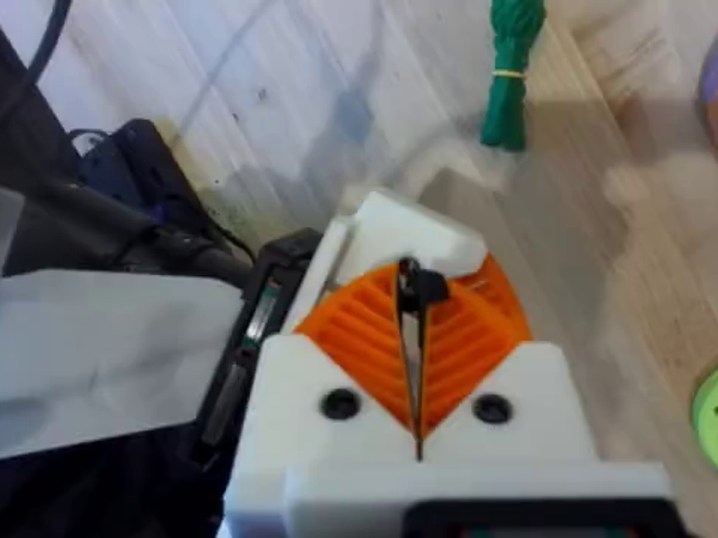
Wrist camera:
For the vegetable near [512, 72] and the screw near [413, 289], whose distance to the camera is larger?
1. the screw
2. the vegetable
2
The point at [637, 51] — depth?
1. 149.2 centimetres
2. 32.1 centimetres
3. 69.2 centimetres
2
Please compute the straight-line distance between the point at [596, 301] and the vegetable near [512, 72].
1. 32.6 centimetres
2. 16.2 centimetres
2
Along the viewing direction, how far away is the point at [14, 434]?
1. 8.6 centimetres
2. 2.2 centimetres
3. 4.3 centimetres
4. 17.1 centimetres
4
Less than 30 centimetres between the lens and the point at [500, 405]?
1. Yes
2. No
1
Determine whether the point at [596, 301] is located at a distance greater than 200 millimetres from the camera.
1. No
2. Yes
2
